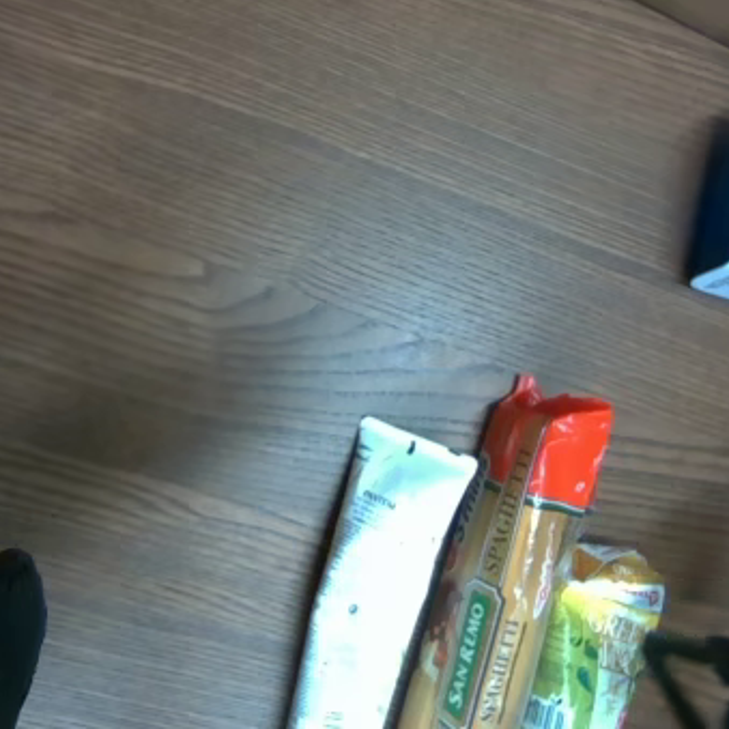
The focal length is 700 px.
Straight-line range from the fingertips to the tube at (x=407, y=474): 28.7 cm.
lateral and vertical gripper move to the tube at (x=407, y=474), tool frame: 0.4 cm right, 15.8 cm down.
